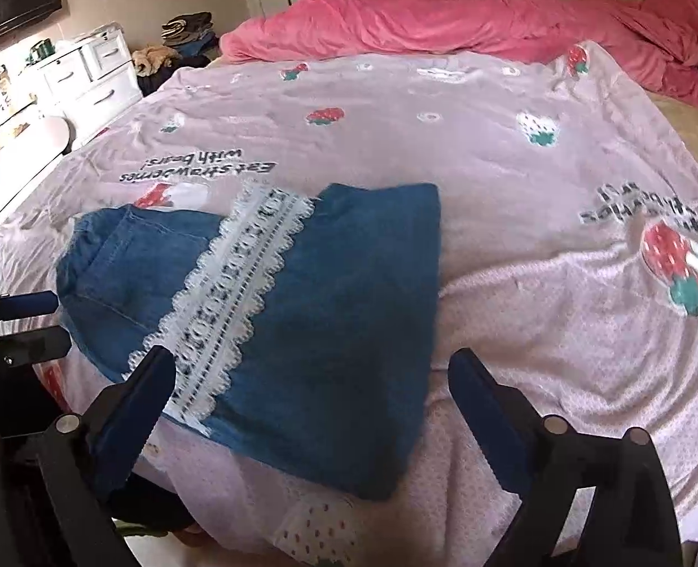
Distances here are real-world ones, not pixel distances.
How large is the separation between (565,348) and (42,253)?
58.4cm

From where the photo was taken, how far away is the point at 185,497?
17.5 cm

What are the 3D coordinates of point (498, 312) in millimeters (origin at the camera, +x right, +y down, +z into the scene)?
(100, 21, 216)

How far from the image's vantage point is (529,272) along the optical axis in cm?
23.4

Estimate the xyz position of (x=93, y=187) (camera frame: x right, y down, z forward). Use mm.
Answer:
(-408, -150, 430)

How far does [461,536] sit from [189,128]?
2.085ft

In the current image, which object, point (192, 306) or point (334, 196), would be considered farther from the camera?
point (334, 196)

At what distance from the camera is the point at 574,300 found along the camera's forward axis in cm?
21.1

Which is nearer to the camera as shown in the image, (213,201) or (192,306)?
(192,306)

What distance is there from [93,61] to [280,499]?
5.786ft

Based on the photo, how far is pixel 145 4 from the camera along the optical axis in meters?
1.408

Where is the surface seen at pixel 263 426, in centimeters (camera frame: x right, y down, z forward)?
(-4.7, 8.3, 18.2)

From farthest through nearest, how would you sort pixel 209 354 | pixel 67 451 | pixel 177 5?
pixel 177 5 > pixel 209 354 > pixel 67 451

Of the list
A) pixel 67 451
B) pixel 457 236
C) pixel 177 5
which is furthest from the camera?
pixel 177 5

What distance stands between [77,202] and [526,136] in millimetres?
658

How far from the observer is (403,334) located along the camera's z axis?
206 mm

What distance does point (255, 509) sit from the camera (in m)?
0.165

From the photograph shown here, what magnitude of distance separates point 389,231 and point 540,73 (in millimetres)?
526

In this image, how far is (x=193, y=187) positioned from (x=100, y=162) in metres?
0.298

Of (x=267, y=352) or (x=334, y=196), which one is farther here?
(x=334, y=196)

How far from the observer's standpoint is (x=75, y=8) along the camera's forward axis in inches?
37.44

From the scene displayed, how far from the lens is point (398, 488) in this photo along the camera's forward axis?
0.521 feet

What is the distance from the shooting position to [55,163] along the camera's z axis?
36.94 inches
